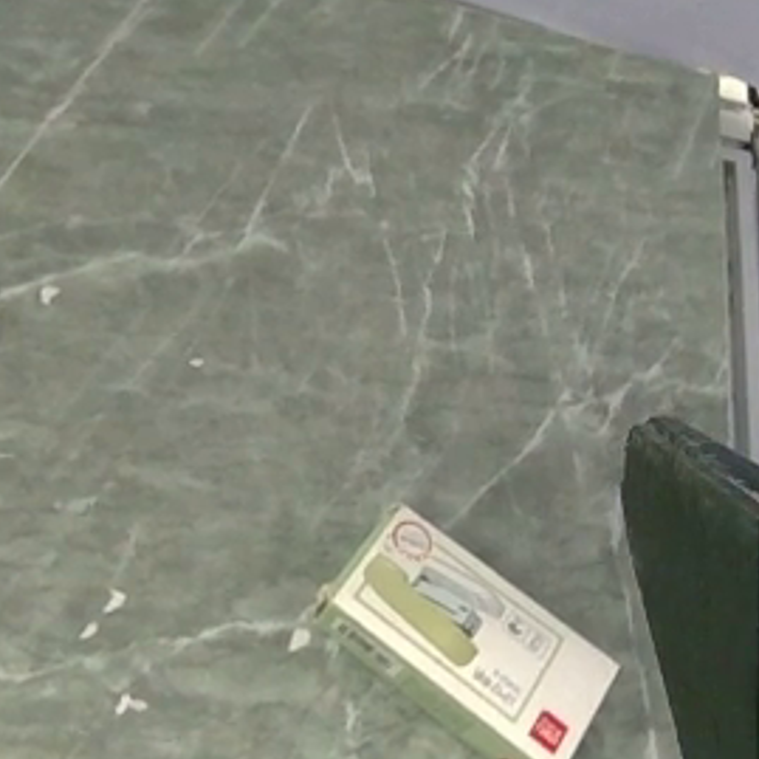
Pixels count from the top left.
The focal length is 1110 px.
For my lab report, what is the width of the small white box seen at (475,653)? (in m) ~0.061 m
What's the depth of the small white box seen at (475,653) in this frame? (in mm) ~435 mm
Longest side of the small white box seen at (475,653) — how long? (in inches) ~4.3 in
